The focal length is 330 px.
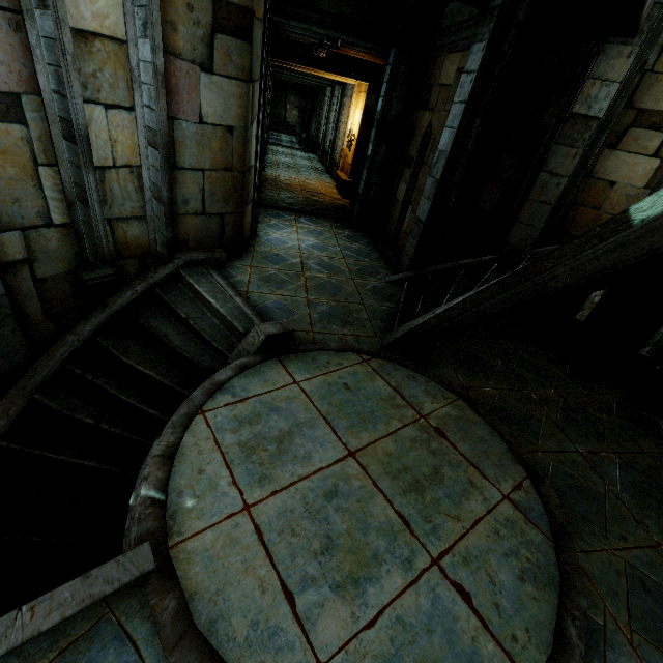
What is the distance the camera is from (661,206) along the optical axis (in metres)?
2.43

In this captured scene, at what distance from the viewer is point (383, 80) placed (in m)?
7.45

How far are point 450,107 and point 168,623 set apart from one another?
24.2 ft

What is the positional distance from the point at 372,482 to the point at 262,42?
6.47 m

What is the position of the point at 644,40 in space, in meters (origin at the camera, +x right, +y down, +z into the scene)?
(3.64, -3.38, 3.86)

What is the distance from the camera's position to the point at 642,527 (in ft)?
9.86

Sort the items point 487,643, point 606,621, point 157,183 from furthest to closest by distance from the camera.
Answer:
point 157,183 > point 606,621 > point 487,643

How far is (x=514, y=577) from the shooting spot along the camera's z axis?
2436 millimetres

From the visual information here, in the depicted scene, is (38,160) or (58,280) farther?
(58,280)

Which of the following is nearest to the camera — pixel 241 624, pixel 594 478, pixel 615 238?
pixel 241 624

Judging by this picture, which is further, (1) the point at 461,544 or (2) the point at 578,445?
(2) the point at 578,445

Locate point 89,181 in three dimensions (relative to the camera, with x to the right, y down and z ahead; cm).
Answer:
(-292, -181, 400)

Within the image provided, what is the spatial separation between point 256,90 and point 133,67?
74.6 inches

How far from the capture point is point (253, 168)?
19.1 ft

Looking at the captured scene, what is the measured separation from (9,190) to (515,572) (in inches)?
229

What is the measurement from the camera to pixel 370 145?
8.05 metres

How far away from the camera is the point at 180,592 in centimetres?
198

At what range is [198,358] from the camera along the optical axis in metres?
4.20

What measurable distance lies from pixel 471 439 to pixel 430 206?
401 cm

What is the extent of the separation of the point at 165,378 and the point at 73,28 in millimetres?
3745

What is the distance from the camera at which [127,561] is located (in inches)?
79.0

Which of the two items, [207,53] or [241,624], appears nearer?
[241,624]

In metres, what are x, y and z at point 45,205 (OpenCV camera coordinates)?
(-3.25, -1.43, 3.76)
